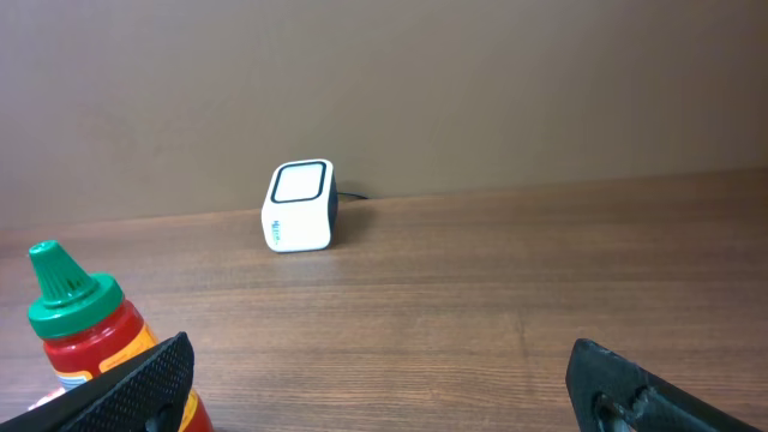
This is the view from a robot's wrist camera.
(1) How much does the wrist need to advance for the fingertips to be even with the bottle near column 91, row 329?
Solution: About 3.1 inches.
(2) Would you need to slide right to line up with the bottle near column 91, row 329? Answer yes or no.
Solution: No.
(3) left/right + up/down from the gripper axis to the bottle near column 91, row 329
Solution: Left: 5.7 inches, then down: 2.4 inches.
